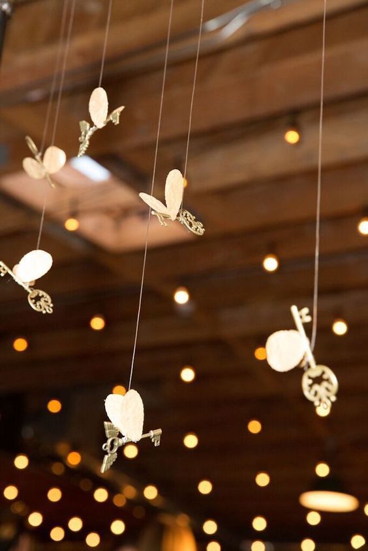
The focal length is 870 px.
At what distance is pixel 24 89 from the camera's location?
12.0 feet

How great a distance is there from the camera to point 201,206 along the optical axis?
4.71 meters

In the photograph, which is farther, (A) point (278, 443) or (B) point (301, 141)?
(A) point (278, 443)

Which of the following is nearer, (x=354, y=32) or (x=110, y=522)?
(x=354, y=32)

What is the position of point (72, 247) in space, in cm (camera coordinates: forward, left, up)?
(545, 70, 18)

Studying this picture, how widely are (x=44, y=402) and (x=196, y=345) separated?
239cm

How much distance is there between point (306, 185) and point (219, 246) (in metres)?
1.10

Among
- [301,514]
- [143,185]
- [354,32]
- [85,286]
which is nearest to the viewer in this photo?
[354,32]

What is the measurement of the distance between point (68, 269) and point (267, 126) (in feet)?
7.65

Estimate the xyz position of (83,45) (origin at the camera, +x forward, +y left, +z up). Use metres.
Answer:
(3.42, 0.40, 0.91)

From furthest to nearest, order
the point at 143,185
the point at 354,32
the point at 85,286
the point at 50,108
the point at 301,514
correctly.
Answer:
the point at 301,514 > the point at 85,286 > the point at 143,185 > the point at 50,108 > the point at 354,32

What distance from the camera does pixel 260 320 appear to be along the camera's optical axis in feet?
20.6

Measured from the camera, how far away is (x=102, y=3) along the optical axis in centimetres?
340

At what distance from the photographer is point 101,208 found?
4.92m

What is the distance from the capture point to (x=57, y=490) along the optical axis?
830 centimetres

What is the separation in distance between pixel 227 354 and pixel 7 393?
2.46 meters

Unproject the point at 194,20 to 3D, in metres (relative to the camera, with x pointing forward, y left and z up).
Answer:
(3.17, -0.04, 0.94)

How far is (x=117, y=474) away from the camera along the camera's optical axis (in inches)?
360

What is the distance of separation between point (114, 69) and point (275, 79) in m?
0.72

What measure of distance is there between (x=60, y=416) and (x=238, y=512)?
10.7 ft

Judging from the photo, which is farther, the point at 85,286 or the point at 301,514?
the point at 301,514

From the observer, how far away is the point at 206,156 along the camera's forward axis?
451 cm

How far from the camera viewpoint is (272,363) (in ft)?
4.18
